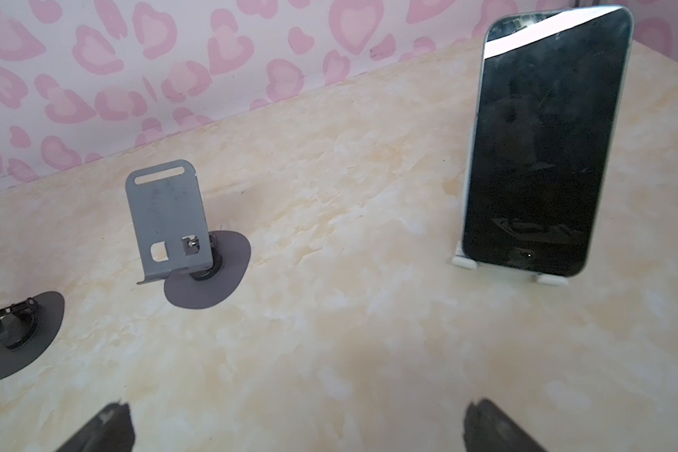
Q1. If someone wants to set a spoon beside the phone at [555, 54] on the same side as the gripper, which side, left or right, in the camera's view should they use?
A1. left

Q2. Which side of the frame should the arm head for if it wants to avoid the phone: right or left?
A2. left

